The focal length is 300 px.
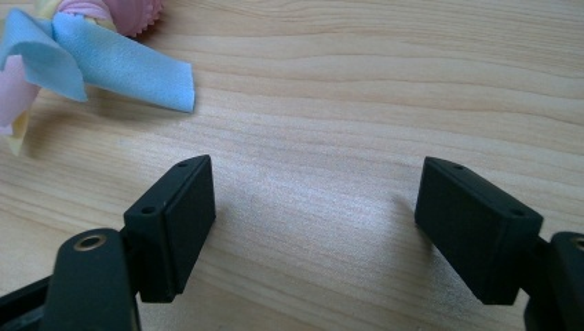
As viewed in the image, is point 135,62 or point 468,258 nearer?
point 468,258

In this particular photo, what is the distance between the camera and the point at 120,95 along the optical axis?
130mm

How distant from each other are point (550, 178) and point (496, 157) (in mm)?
20

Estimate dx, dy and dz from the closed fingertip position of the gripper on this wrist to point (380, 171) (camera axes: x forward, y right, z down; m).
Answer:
(0.001, 0.025, -0.004)

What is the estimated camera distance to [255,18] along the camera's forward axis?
0.155m

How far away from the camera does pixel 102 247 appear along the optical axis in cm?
5.6

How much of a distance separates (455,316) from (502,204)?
0.047 metres

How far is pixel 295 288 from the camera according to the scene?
94mm

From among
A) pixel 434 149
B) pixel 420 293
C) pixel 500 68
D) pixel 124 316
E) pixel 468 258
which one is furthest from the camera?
pixel 500 68

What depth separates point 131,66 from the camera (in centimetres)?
11.2

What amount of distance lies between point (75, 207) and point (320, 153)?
91mm

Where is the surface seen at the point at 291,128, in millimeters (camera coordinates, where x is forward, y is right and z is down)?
(122, 0, -15)

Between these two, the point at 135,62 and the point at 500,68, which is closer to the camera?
the point at 135,62

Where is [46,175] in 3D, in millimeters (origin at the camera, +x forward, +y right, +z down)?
(111, -92, 4)

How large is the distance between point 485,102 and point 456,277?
0.079 metres

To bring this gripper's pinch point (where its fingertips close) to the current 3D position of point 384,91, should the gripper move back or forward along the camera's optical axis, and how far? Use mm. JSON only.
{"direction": "forward", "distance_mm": 20}

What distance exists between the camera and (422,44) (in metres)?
0.146

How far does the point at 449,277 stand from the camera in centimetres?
9.6

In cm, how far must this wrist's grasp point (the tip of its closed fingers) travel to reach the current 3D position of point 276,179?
1.5

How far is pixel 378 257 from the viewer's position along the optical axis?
99 mm

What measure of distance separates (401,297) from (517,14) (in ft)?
0.530

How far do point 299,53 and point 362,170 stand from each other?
6.7cm

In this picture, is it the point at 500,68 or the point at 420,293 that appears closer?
the point at 420,293

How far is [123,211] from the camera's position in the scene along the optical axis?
10.5cm

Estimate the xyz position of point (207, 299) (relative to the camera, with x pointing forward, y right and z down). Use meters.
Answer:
(0.092, -0.026, 0.041)

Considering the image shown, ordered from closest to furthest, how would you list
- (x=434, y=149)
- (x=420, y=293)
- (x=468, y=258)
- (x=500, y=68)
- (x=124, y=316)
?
(x=124, y=316) → (x=468, y=258) → (x=420, y=293) → (x=434, y=149) → (x=500, y=68)

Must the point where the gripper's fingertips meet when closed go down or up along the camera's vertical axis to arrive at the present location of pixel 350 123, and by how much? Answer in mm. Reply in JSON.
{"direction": "up", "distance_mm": 24}
